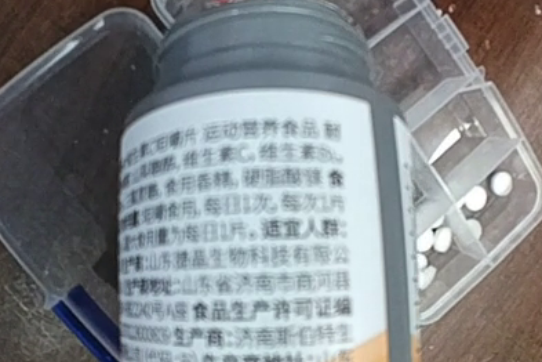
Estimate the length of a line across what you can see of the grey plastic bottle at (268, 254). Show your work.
Actual size ≈ 4.2 cm
Edges: (120, 259), (413, 251)
Apparent size = √((413 − 120)² + (259 − 251)²) = 293 px
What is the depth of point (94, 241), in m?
0.134
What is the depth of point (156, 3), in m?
0.114
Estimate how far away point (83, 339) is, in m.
0.107
